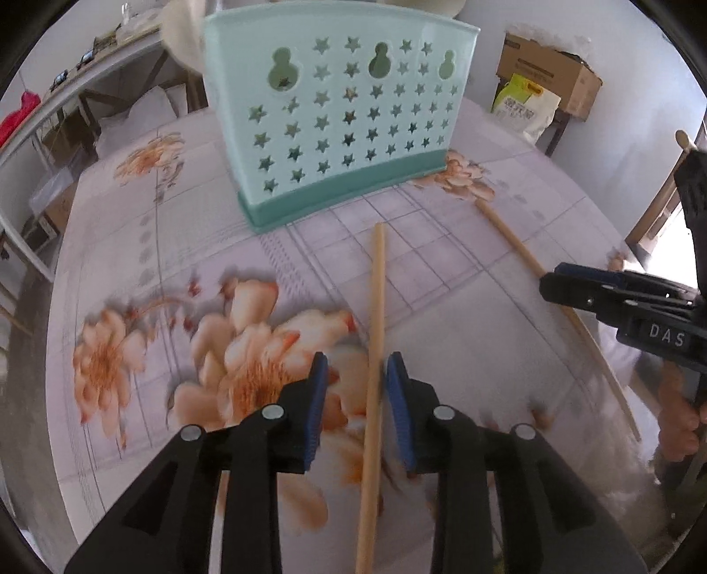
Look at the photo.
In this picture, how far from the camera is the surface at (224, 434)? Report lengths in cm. 7.1
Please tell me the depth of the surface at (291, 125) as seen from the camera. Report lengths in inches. 4.9
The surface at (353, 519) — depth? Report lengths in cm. 8.9
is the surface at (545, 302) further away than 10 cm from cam yes
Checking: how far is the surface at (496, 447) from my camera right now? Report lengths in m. 0.063
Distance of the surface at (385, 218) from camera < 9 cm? no
